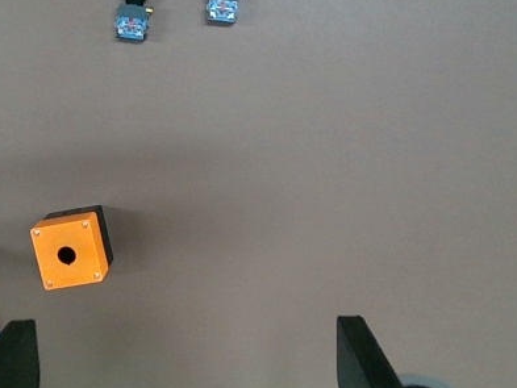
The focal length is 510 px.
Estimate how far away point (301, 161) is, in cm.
64.0
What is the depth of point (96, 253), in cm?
59.9
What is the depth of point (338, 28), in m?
0.612
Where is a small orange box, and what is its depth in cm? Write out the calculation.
Pixel: (74, 251)
Edges: (37, 256), (108, 240)
Apparent size = √((108 - 37)² + (256 - 240)²) = 73 px
Physical size ≈ 8.5 cm
Depth = focal length × physical size / apparent size = 510 × 8.5 / 73 = 59.4 cm
